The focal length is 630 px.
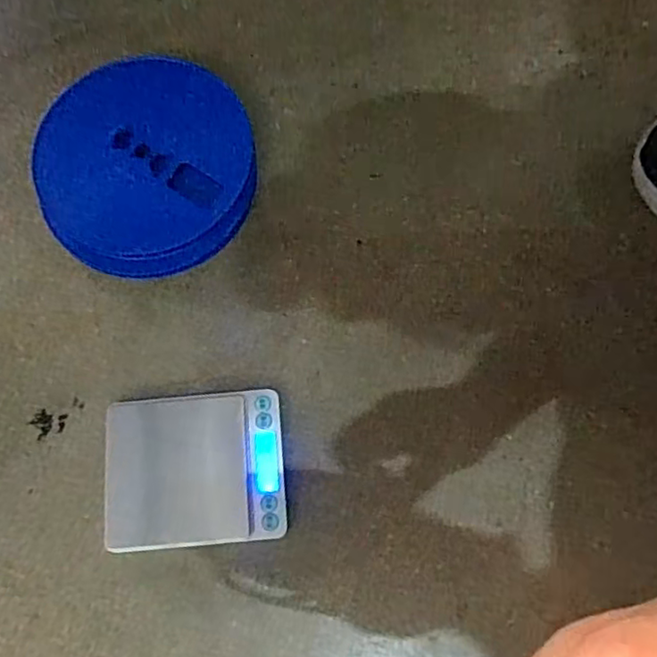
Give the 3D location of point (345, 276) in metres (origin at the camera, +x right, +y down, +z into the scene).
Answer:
(0.014, -0.041, 0.499)

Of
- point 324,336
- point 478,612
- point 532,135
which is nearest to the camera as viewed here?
point 478,612

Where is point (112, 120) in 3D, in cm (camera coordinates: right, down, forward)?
(-17.4, -16.8, 50.9)

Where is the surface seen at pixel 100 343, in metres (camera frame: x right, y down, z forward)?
(-0.176, 0.011, 0.486)

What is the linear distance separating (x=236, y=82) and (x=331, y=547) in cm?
39.4

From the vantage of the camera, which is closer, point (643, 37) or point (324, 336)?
point (324, 336)

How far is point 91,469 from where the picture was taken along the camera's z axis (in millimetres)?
462

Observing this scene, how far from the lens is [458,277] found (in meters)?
0.49

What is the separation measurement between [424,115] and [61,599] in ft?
1.54

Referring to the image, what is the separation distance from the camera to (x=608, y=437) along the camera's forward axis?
0.46m

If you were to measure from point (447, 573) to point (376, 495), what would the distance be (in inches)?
2.81

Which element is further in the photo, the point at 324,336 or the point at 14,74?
the point at 14,74

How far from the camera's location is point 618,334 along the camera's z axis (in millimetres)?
485

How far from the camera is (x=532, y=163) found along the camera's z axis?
0.53 metres

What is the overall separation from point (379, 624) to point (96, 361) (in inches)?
11.09

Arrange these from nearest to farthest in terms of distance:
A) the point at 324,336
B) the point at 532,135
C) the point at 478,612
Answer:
the point at 478,612 → the point at 324,336 → the point at 532,135

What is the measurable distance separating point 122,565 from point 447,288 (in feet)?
1.03

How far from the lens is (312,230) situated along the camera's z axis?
512mm

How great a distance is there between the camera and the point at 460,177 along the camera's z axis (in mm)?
527

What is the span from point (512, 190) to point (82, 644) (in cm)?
46.8

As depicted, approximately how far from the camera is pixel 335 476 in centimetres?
45.5

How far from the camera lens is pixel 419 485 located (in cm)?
45.6

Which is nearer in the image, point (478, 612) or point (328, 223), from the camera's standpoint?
point (478, 612)
